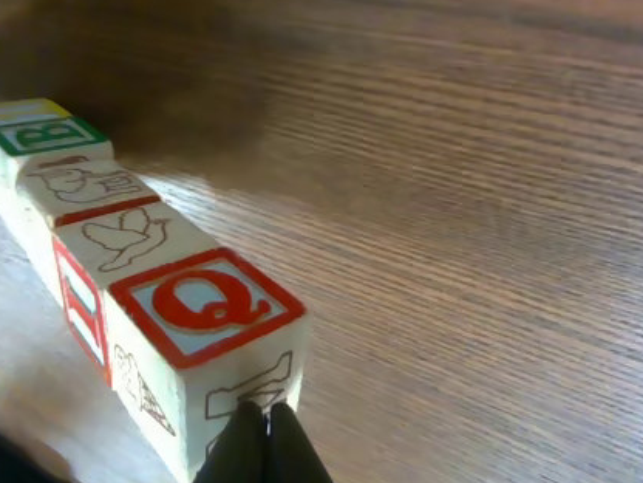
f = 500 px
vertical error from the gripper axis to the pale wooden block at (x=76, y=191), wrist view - Up 28 mm.
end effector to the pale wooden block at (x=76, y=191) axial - 55 mm.
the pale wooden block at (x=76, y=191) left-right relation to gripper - Left.
